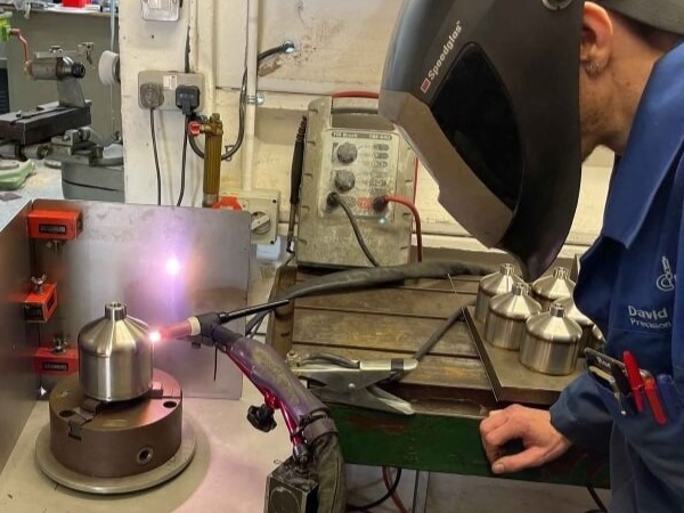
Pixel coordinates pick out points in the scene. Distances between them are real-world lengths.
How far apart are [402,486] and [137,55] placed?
1.15m

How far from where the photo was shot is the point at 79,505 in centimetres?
97

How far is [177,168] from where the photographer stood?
175 centimetres

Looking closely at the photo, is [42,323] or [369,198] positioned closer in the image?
[42,323]

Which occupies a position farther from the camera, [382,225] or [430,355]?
[382,225]

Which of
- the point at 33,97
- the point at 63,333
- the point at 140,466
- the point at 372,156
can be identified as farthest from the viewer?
the point at 33,97

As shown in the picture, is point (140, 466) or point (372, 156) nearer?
point (140, 466)

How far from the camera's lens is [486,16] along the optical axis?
0.70 metres

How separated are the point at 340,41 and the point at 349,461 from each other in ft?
3.48

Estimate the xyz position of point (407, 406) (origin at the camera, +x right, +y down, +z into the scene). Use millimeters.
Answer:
(87, 200, 981)

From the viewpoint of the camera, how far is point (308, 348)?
1121 millimetres

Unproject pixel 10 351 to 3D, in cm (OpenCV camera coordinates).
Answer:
(-49, 14, 106)

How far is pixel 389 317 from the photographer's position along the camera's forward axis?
50.2 inches

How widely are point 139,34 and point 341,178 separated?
591 millimetres

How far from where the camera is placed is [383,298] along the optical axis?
136cm

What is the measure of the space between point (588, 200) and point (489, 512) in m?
0.80

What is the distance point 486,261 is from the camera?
5.83 ft

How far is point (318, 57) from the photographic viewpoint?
5.68 feet

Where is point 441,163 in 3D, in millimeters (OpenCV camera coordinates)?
(107, -100, 795)

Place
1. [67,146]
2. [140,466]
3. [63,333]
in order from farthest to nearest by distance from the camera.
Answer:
[67,146]
[63,333]
[140,466]

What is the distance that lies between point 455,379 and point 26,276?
2.22 feet

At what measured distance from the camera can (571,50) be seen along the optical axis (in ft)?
2.19

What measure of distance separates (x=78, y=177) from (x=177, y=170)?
0.60m
